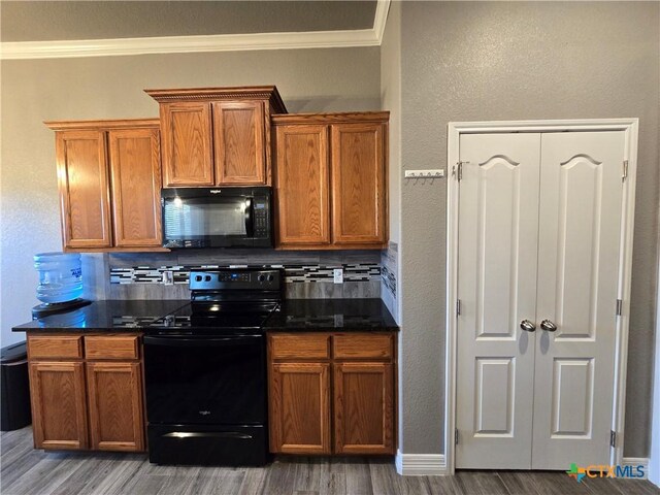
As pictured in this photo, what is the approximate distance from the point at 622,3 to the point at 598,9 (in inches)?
5.0

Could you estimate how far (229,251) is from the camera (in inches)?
105

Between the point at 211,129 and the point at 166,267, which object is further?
the point at 166,267

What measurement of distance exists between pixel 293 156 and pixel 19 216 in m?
2.49

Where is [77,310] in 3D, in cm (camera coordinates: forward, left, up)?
(246, 195, -49)

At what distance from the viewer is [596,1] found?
1771 millimetres

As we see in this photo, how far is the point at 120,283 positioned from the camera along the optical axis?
2.73 metres

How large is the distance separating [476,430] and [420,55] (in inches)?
88.7

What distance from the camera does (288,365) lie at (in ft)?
6.51

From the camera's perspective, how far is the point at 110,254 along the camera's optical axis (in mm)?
2725

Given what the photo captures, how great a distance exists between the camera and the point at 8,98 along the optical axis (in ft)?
8.78

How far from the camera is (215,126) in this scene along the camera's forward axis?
2.20 meters

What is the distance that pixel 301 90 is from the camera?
8.59 ft

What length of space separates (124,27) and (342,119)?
1854 mm

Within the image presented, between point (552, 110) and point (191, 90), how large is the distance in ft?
7.39

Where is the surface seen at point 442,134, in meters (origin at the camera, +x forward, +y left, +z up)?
(1.84, -0.65, 0.65)

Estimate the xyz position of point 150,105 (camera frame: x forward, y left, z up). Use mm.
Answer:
(2672, 1512, 1191)

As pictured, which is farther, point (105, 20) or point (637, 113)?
point (105, 20)

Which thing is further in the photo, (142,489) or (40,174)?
(40,174)

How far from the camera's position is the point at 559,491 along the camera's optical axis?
5.97 feet

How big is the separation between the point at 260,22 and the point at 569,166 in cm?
234
